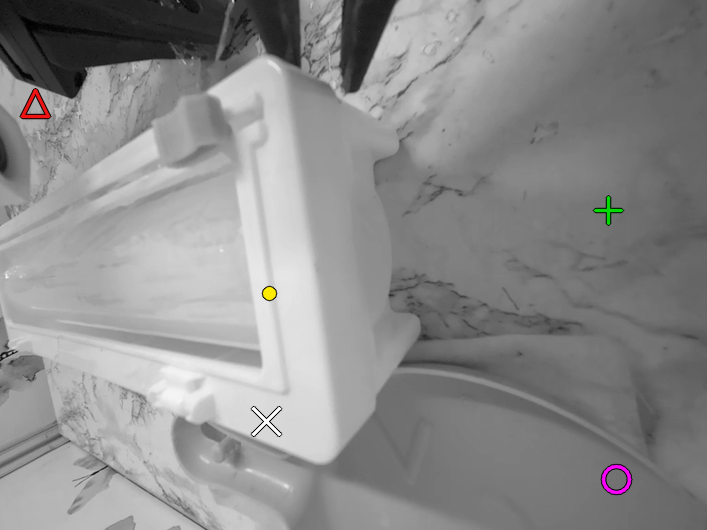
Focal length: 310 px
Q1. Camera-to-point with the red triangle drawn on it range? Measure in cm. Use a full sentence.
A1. The range from the camera to the point with the red triangle drawn on it is 33.4 cm.

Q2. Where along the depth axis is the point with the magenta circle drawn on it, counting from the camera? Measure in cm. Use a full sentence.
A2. In this image, the depth of the point with the magenta circle drawn on it is roughly 11.6 cm.

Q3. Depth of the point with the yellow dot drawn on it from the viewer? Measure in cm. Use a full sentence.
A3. The distance between the lens and the point with the yellow dot drawn on it is 7.5 cm.

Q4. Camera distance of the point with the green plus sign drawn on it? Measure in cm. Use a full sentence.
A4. Looking through the camera, the point with the green plus sign drawn on it is about 10.4 cm away.

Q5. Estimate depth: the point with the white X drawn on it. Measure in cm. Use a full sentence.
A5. The point with the white X drawn on it has a depth from the camera of 8.3 cm.

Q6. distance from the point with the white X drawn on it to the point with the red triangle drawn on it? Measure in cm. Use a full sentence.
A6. The point with the white X drawn on it and the point with the red triangle drawn on it are 48.7 cm apart.

